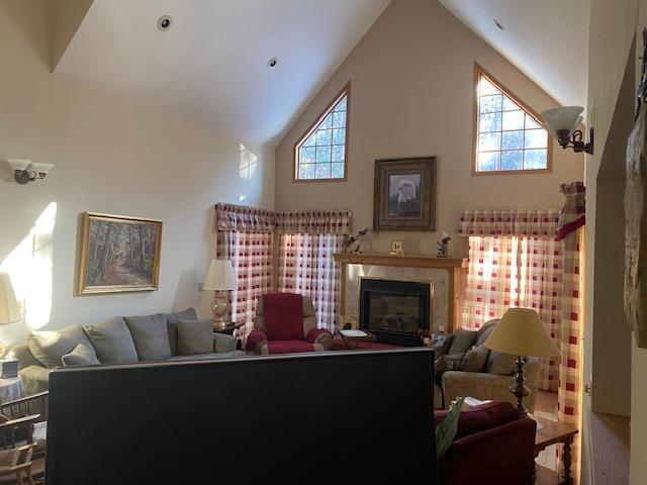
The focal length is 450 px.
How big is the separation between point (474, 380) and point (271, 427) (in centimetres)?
386

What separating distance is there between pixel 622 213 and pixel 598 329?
23.4 inches

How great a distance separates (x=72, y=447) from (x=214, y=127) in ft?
20.1

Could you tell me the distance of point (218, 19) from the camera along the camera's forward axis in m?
5.00

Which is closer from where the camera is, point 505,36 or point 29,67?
point 29,67

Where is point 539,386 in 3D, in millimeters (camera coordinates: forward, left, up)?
(5938, -2875, -1919)

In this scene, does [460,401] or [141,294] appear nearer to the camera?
[460,401]

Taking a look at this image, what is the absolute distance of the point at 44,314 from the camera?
4473 mm

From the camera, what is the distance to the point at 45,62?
4406 millimetres

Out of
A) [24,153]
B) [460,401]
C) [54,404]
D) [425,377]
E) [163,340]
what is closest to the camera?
[54,404]

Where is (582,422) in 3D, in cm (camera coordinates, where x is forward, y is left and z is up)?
(319, -185, -129)

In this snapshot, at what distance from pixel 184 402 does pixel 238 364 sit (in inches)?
5.4

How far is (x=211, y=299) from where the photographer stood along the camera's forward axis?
655 cm

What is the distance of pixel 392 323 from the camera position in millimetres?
6957

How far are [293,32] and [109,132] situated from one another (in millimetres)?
2682

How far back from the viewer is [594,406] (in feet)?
7.67

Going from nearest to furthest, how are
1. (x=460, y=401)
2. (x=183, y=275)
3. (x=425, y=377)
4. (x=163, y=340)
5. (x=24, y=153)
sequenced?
(x=425, y=377) → (x=460, y=401) → (x=24, y=153) → (x=163, y=340) → (x=183, y=275)

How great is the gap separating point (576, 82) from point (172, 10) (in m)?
4.09

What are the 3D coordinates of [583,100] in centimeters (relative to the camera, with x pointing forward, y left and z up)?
(465, -271, 148)

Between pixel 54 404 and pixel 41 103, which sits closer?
pixel 54 404

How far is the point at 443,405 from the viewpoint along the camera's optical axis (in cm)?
458

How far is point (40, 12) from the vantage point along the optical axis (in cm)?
430

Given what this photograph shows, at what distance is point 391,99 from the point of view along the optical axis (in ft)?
23.2
